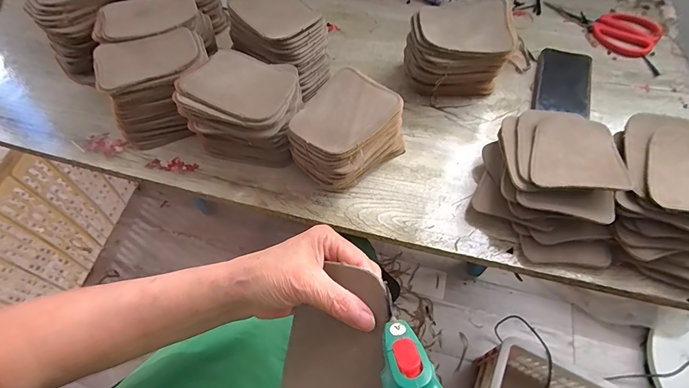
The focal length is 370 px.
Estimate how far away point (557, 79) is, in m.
0.552
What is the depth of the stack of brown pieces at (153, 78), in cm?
49.3
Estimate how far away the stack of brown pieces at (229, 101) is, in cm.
46.7
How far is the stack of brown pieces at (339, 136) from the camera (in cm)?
45.3
